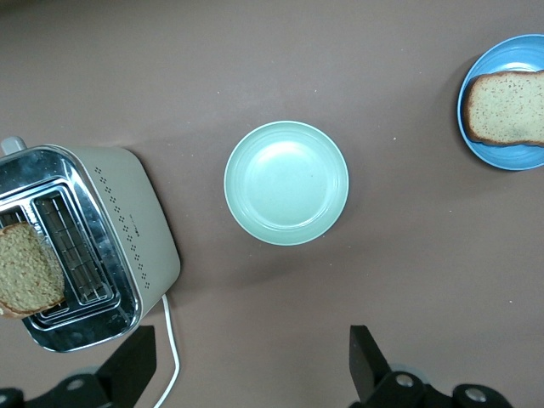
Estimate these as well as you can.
How do pixel x=59, y=220 and pixel x=206, y=126 compare, which is closer to the camera?

Pixel x=59, y=220 is closer to the camera.

Camera distance of the blue plate seen at x=501, y=157? A rough figure will do.

It's 52 cm away.

At what distance from the camera does pixel x=422, y=257 appear? A rough figure will do.

Estimated at 56 cm.

